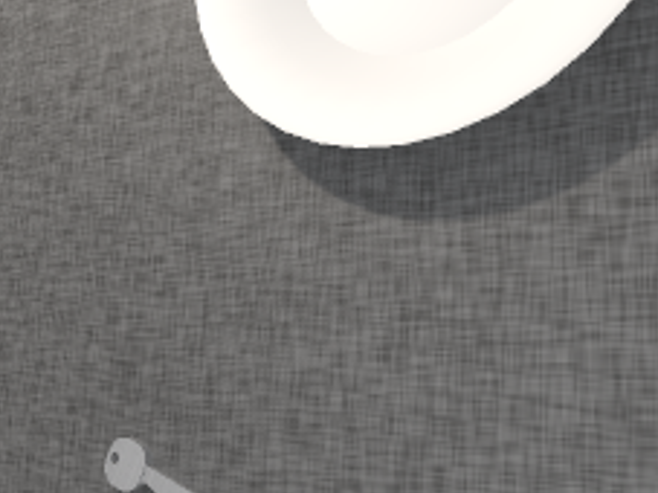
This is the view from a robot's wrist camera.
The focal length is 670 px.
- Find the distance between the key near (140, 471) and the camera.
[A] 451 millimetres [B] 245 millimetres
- B
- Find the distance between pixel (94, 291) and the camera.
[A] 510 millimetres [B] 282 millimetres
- B
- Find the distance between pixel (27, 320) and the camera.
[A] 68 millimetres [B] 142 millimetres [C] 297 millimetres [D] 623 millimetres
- C
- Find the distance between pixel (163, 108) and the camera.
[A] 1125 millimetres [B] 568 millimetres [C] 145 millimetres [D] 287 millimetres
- D
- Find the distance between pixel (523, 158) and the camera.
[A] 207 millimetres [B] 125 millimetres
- A
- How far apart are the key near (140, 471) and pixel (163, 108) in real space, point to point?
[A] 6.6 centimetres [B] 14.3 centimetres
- B
